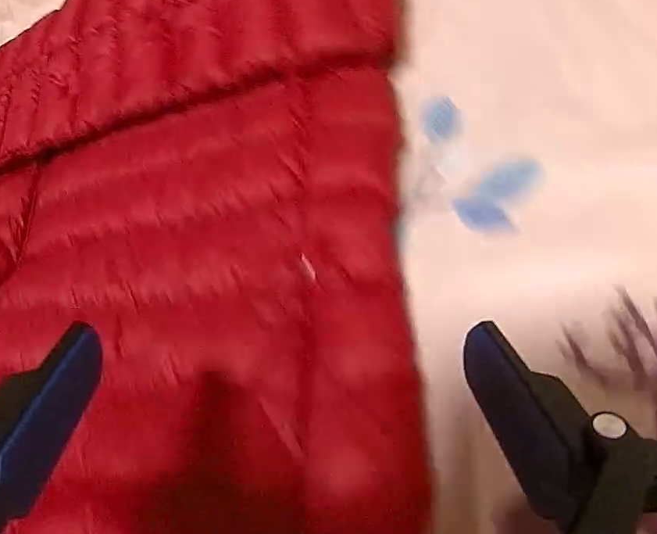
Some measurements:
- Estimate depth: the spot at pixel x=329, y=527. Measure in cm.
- About 12.4 cm
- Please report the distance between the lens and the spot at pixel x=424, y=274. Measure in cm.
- About 17.9 cm
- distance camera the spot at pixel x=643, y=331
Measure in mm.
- About 142 mm
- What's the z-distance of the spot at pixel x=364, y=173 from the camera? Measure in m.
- About 0.183 m
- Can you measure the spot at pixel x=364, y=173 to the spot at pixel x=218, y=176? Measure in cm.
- About 6.5 cm
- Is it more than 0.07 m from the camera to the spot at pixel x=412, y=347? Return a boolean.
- True
